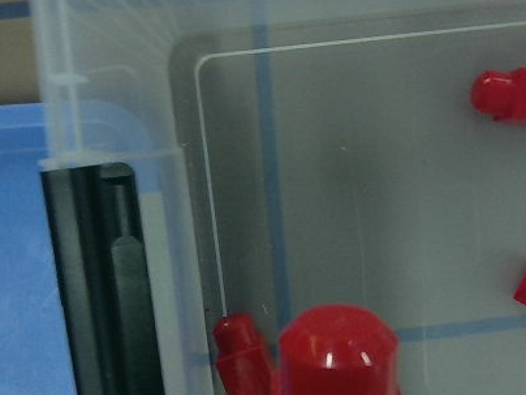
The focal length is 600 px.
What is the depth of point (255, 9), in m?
0.384
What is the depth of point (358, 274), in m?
0.410
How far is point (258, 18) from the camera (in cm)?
38.5
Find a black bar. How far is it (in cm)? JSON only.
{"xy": [93, 200], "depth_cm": 22.5}
